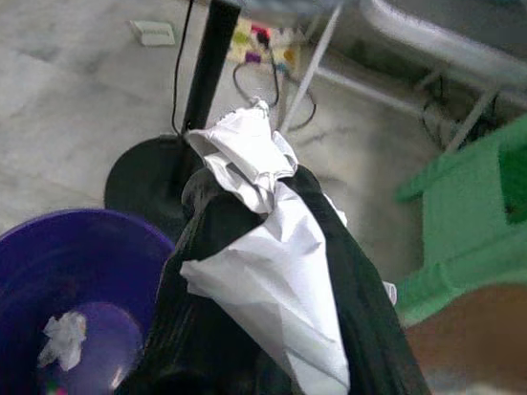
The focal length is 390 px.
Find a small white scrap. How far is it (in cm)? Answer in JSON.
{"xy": [66, 332], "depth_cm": 60.5}
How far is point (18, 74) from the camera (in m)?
0.90
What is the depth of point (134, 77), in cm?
95.9
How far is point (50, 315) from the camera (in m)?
0.60
